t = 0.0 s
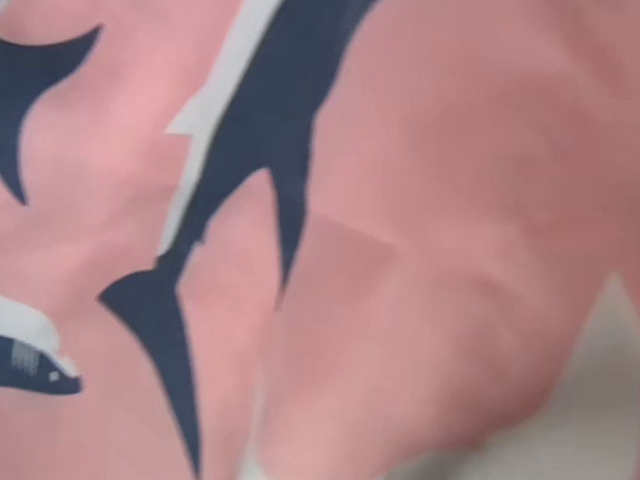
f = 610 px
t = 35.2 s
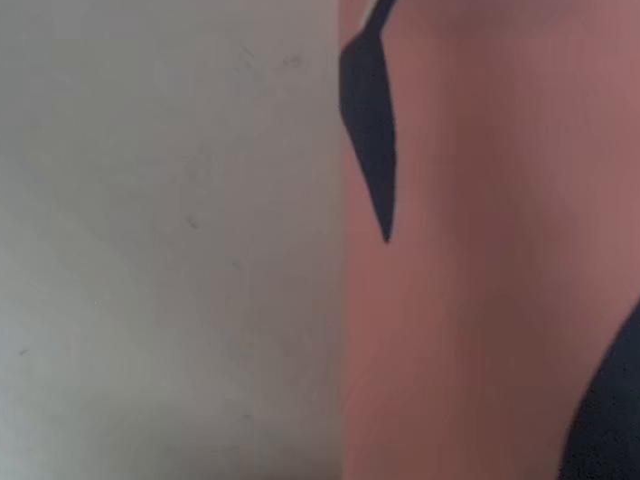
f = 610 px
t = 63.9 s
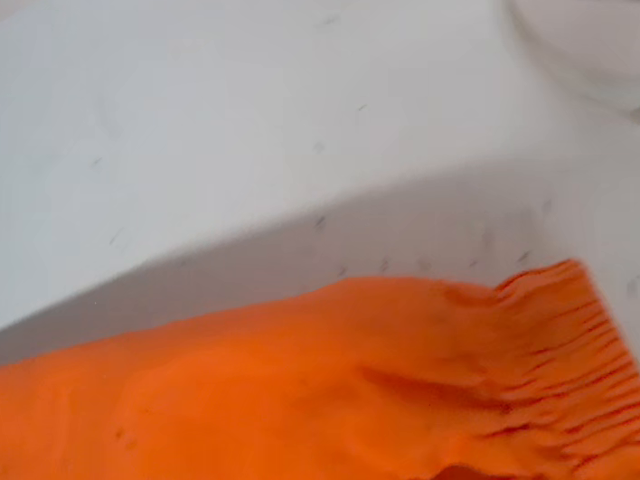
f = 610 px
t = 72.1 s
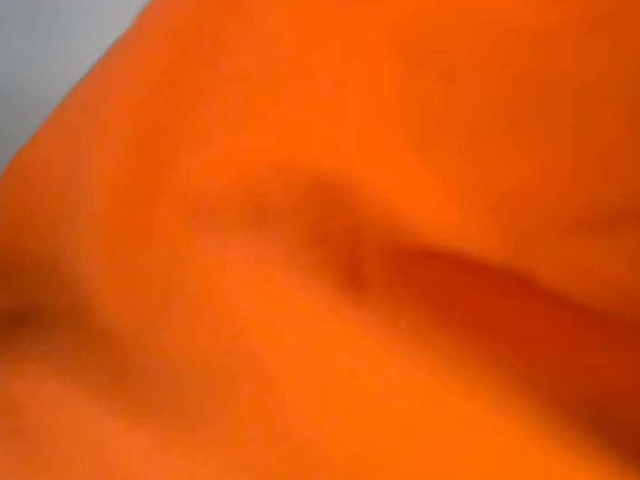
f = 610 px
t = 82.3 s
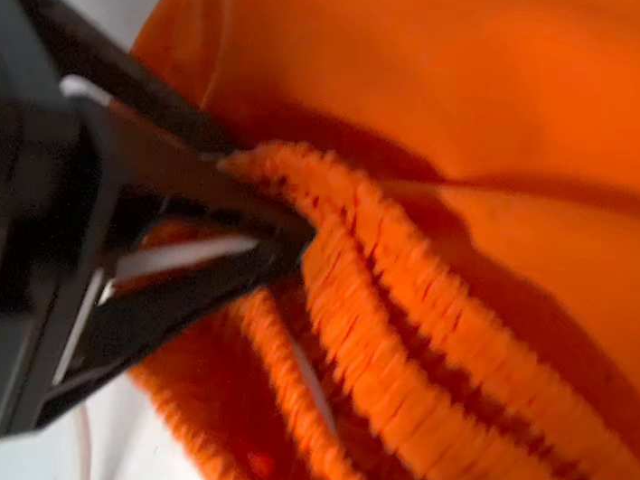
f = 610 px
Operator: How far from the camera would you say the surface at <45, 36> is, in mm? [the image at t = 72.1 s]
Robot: 295 mm
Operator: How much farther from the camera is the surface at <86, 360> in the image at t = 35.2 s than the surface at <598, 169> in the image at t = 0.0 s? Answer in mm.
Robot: 34 mm
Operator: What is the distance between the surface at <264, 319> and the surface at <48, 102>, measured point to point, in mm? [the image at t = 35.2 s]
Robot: 52 mm
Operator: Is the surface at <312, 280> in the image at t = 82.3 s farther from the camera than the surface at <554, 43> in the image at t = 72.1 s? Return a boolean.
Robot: true
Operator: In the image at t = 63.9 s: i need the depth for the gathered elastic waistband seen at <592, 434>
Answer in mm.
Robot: 161 mm
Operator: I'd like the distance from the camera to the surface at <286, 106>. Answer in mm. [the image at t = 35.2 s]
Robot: 126 mm
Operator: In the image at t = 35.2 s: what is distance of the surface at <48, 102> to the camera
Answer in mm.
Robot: 117 mm
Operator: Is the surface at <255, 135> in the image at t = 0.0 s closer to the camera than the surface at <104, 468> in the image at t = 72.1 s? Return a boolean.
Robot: true
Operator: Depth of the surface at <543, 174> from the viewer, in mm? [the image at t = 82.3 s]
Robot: 151 mm
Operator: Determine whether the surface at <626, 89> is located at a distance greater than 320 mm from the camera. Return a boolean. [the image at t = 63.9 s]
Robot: false
